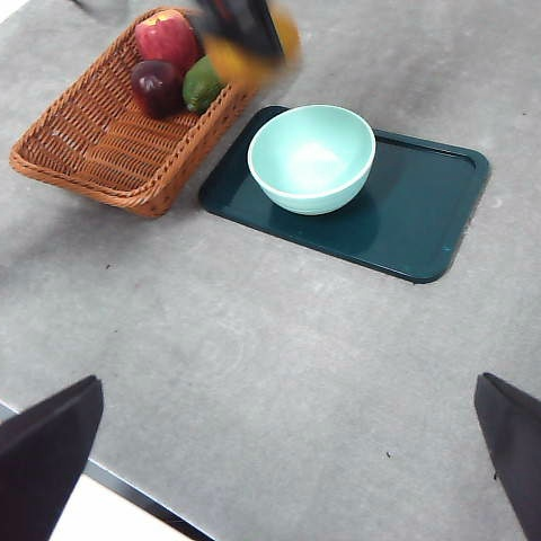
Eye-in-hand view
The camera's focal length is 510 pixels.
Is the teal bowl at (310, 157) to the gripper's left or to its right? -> Right
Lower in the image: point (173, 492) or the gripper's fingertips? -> Point (173, 492)
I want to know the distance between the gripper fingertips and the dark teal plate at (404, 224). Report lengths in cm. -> 38.1 centimeters
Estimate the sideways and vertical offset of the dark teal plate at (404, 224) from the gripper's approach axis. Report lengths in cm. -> Right by 10.9 centimeters; down by 6.3 centimeters
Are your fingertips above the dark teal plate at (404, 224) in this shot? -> No
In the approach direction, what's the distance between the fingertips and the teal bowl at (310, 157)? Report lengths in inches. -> 16.7 inches
